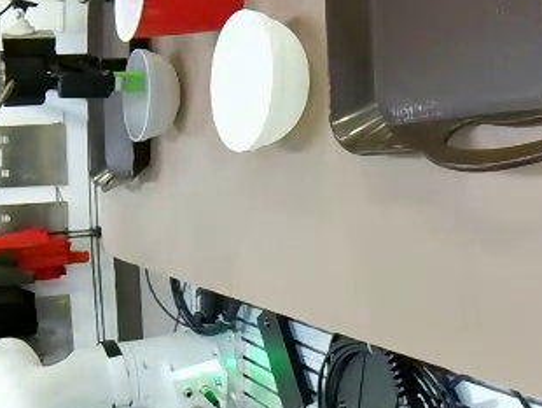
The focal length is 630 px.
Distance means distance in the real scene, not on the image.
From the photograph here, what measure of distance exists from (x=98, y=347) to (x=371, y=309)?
2.180ft

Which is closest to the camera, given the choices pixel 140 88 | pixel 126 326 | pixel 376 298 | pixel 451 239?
pixel 451 239

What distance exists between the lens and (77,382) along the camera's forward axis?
91.4cm

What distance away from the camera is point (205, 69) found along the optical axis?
27.08 inches

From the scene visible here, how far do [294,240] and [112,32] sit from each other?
0.631 meters

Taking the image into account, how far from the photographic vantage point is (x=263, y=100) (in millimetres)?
467

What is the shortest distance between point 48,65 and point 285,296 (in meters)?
0.385

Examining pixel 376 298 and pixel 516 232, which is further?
pixel 376 298

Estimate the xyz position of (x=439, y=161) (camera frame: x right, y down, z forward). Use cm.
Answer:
(8.8, -2.3, 32.5)

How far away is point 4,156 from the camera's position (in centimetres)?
404.0

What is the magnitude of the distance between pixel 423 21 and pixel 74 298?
4262 mm

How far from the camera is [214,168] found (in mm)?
678

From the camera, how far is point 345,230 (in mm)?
466

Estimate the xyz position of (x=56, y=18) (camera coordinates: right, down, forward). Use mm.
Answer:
(-1426, -1254, 3977)

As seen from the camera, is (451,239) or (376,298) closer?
(451,239)

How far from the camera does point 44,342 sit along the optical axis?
4.204 metres

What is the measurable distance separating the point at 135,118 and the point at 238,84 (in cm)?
28.8

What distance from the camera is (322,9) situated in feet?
1.573

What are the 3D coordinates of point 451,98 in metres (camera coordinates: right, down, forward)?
(0.104, -0.062, 0.355)

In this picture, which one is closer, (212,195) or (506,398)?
(506,398)

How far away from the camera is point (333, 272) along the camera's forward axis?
0.485 m

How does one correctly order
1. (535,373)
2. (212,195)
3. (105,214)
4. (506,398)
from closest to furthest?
(535,373), (506,398), (212,195), (105,214)

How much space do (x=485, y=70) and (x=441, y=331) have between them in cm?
15.9
